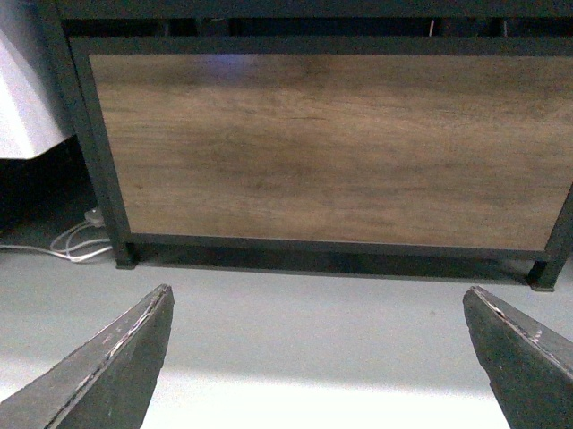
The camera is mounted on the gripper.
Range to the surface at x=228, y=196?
I'd estimate 0.744 metres.
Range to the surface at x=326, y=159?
I'd estimate 0.686 metres.
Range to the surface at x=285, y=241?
I'd estimate 0.791 metres.
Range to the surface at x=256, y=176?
I'd estimate 0.714 metres.
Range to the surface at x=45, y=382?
I'd estimate 0.064 metres.
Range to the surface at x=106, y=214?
I'd estimate 0.794 metres.
